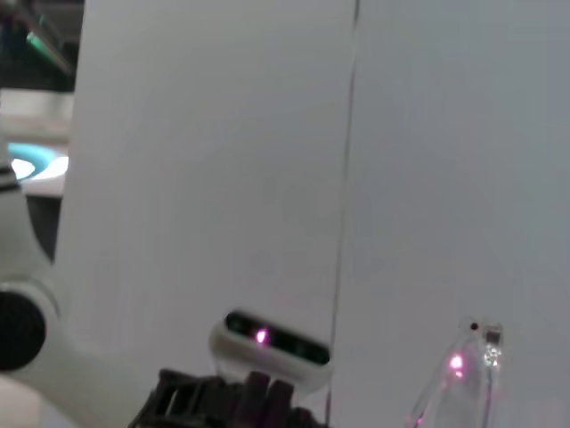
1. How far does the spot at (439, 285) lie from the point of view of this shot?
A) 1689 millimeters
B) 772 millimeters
B)
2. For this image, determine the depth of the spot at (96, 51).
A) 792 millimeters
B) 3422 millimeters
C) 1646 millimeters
A)
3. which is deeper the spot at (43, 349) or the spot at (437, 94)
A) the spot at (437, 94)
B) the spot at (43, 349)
A)
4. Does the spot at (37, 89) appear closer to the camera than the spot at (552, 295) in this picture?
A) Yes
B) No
B)
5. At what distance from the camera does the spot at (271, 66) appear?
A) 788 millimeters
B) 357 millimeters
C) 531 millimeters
A)
